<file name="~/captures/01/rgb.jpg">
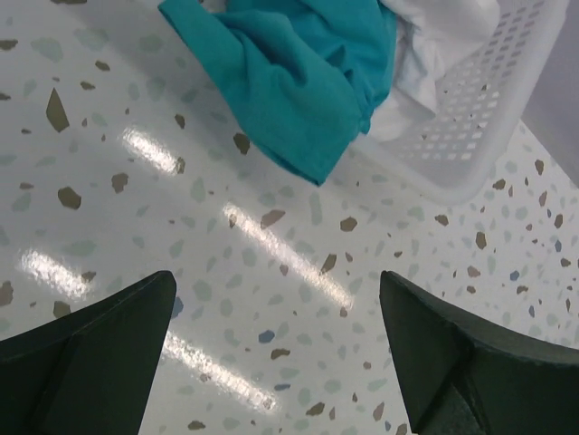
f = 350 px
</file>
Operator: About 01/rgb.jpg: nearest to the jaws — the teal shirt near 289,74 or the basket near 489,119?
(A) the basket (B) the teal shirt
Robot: (B) the teal shirt
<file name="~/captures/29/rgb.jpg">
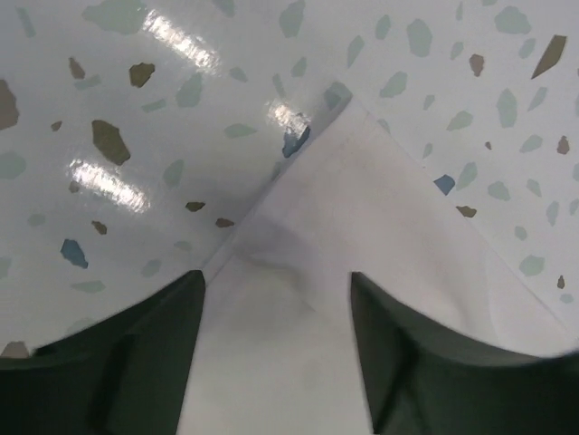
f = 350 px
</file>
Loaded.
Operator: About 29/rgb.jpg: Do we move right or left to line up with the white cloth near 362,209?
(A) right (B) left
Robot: (A) right
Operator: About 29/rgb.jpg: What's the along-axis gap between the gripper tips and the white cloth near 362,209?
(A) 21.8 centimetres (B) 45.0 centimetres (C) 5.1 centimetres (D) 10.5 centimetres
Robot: (C) 5.1 centimetres
